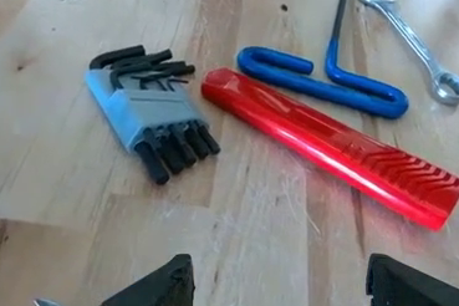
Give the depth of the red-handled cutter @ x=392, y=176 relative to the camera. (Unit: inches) I'd say 7.3in.
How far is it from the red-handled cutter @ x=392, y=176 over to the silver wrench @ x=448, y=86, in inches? My estimate is 4.5in.
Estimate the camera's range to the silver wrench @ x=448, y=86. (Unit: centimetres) Estimated at 25.8cm.
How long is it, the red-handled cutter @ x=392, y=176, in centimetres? Looks like 13.8cm.
